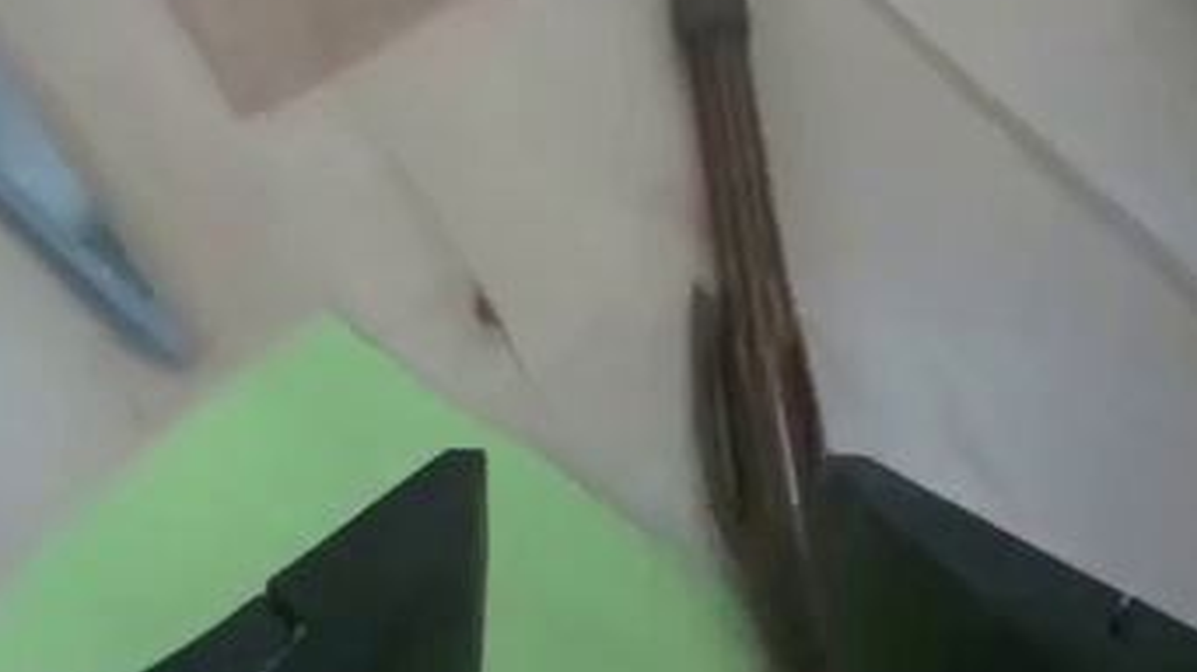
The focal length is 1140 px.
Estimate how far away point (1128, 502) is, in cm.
13.6
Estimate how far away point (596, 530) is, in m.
0.138
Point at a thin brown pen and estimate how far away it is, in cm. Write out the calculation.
Pixel: (747, 348)
Opposite edges: (689, 316), (793, 298)
Size in pixels = sqrt((793 - 689)**2 + (316 - 298)**2) = 106 px
Real size ~ 1.4 cm
Depth = focal length * real size / size in pixels = 1140 * 1.4 / 106 = 15.1 cm
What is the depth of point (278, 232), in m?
0.166
